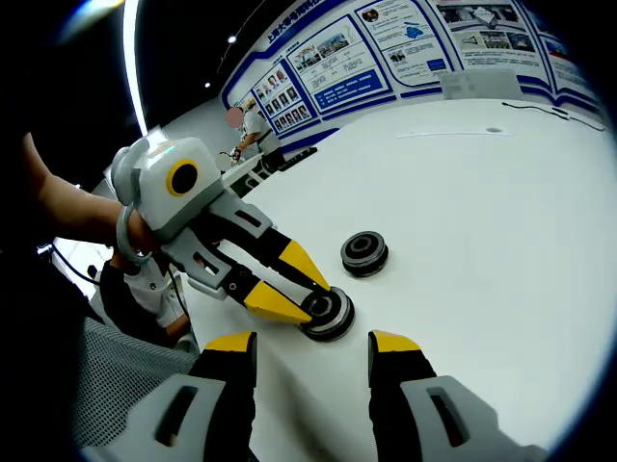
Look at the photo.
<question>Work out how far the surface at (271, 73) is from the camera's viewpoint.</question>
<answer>241.7 cm or so.</answer>
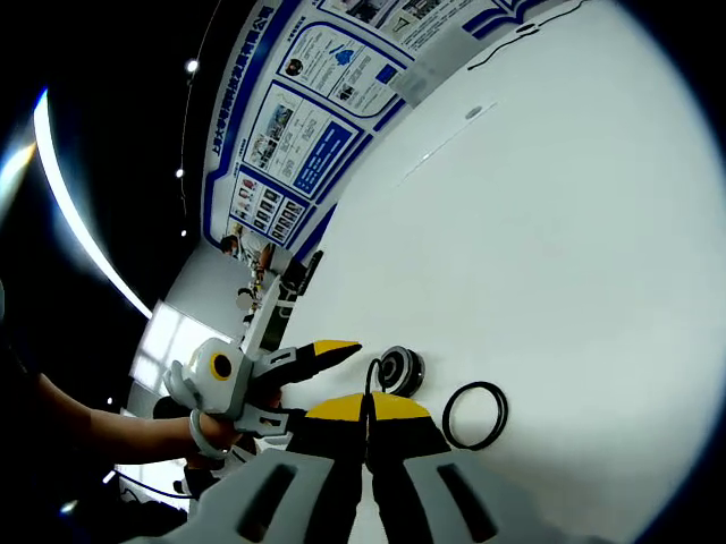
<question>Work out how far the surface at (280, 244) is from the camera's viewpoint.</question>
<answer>378.8 cm or so.</answer>
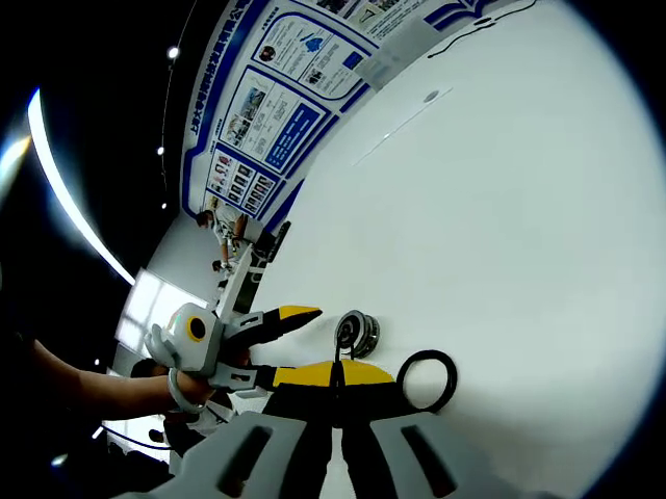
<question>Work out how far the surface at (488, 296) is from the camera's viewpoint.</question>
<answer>11.5 cm or so.</answer>
